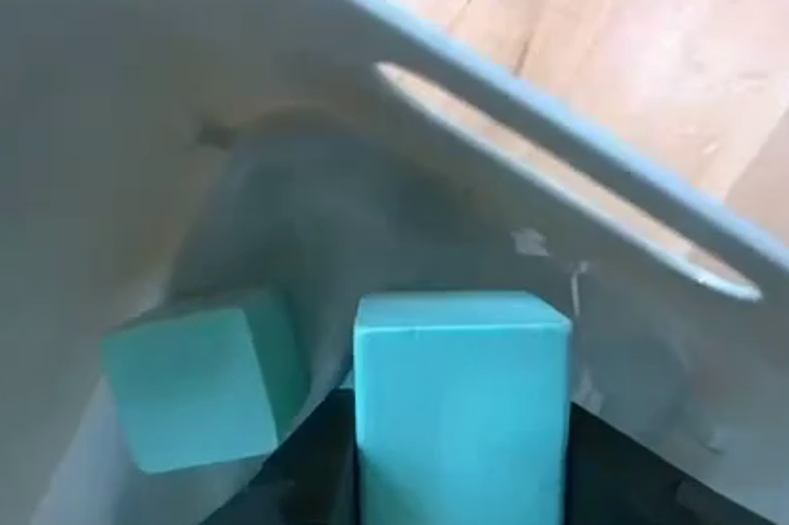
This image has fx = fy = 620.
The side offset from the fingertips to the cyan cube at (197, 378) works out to 2.1 in left.
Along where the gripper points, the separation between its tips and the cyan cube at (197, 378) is 0.4 in.
